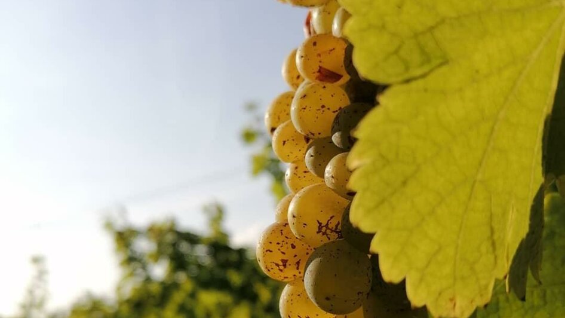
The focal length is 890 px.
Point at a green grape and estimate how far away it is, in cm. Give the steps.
Pixel: (338, 277)
Edges: (336, 240), (340, 314)
Apparent size = √((340 − 336)² + (314 − 240)²) = 74 px
Actual size ≈ 1.6 cm
Distance from the camera = focal length × actual size / apparent size = 890 × 1.6 / 74 = 19.2 cm
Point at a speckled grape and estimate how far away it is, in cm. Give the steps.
Pixel: (316, 214)
Edges: (313, 247), (319, 183)
Apparent size = √((319 − 313)² + (247 − 183)²) = 64 px
Actual size ≈ 1.4 cm
Distance from the camera = focal length × actual size / apparent size = 890 × 1.4 / 64 = 19.5 cm
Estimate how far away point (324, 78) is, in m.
0.213
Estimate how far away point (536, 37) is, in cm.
16.7
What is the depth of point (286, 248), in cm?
21.2
